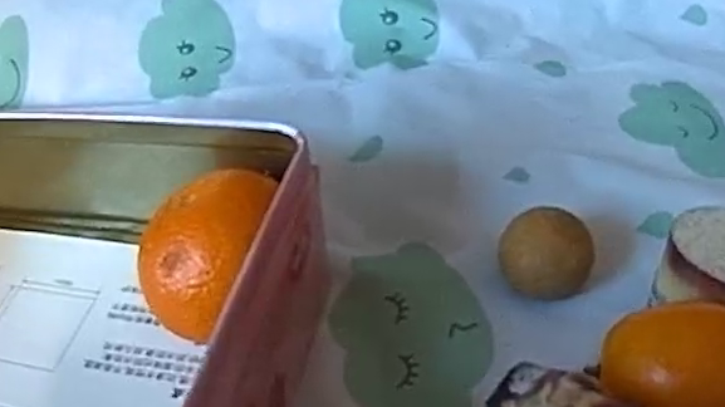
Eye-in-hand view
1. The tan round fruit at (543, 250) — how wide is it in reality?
roughly 2.7 cm
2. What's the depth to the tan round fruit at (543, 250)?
I'd say 20.7 cm.
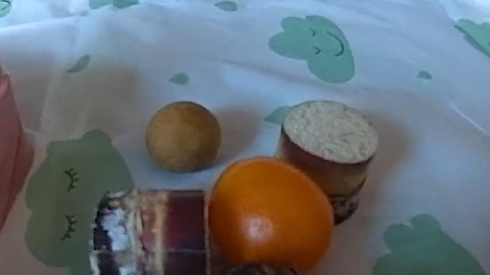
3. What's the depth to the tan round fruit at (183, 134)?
I'd say 16.6 cm.
